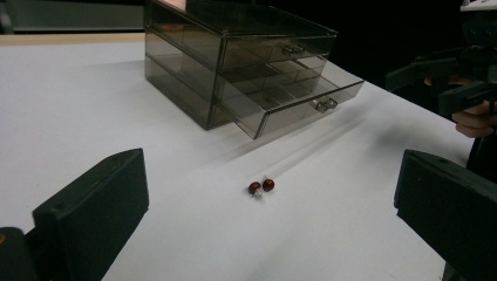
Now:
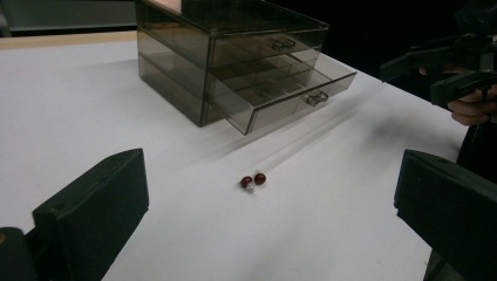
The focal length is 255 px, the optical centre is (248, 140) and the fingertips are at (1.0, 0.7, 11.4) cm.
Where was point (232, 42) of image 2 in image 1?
[242, 45]
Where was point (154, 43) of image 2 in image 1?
[162, 45]
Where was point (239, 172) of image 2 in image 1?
[247, 177]
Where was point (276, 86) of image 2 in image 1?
[284, 91]
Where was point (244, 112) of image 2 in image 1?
[254, 116]
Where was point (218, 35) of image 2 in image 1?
[230, 37]
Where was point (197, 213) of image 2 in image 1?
[203, 219]
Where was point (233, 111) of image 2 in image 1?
[243, 115]
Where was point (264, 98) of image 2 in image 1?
[271, 103]
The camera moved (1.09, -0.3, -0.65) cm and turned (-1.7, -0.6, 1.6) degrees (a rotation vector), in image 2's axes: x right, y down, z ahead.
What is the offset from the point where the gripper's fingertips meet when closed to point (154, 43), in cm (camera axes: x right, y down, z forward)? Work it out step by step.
Match in image 1: (162, 45)
Lens distortion: small
Corrected for the turn = (162, 45) rotated by (1.7, 0.6, -1.6) degrees = (161, 39)
Disparity in x = 161 - 154 = 7 px, too small to triangulate
Depth by eye: about 29.4 cm
Right of the camera: about -11.0 cm
Down from the camera: about -11.3 cm
From the fingertips = (right, down, depth) - fingertips = (-11.0, -11.3, 29.4) - (1.0, 0.7, 11.4) = (-12.0, -12.0, 18.0) cm
Would the fingertips close on that exact spot? no
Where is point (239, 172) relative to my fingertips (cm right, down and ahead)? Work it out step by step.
Match in image 1: (247, 177)
Lens distortion: small, but there's too little parallax to triangulate reliably
Depth by eye: about 25.4 cm
Right of the camera = (x - centre x) * depth / focal length = (239 - 248) * 25.4 / 255 = -0.9 cm
Down from the camera = (y - centre y) * depth / focal length = (172 - 140) * 25.4 / 255 = 3.2 cm
From the fingertips = (right, down, depth) - fingertips = (-0.9, 3.2, 25.4) - (1.0, 0.7, 11.4) = (-1.9, 2.5, 14.0) cm
Would the fingertips close on that exact spot? no
